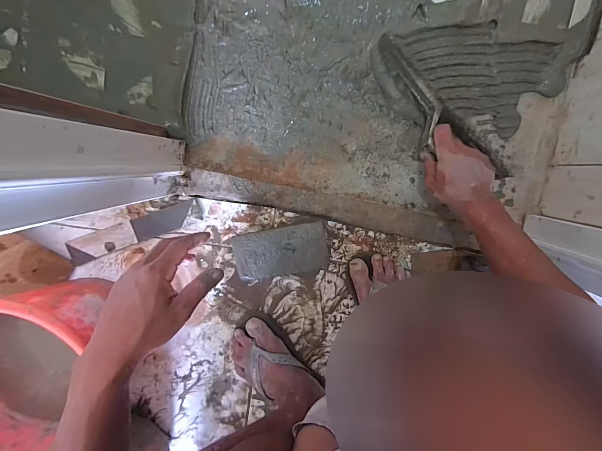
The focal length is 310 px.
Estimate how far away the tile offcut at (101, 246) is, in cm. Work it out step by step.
Endpoints: (69, 255), (133, 229)
Actual size ≈ 12.2 cm
Size in the image = sqrt((133 - 69)^2 + (255 - 229)^2) = 69 px
Distance = focal length * actual size / size in the image = 310 * 12.2 / 69 = 54.8 cm
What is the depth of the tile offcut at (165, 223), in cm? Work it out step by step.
Endpoints: (130, 224), (194, 200)
Actual size ≈ 12.2 cm
Size in the image = sqrt((194 - 130)^2 + (224 - 200)^2) = 68 px
Distance = focal length * actual size / size in the image = 310 * 12.2 / 68 = 55.6 cm
